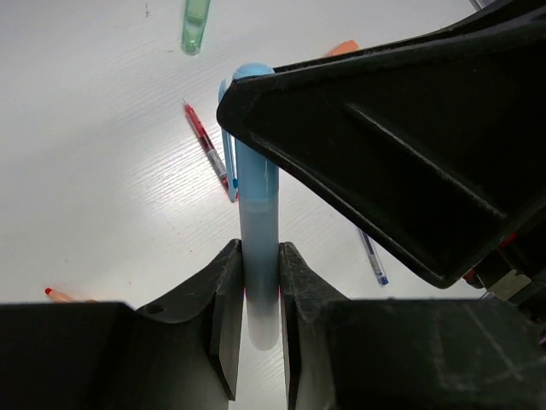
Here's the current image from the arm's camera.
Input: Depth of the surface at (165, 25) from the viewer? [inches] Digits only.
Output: 14.8
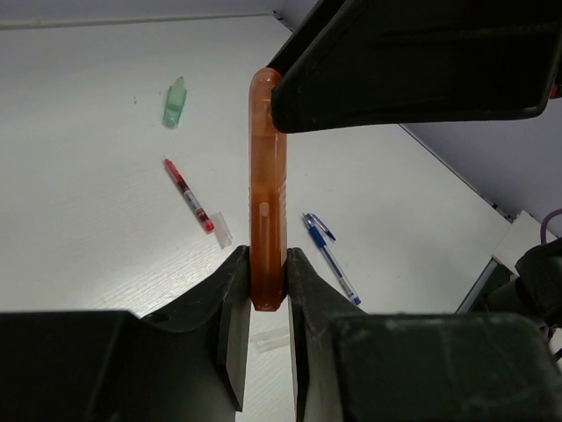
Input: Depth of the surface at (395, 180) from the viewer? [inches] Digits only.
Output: 23.0
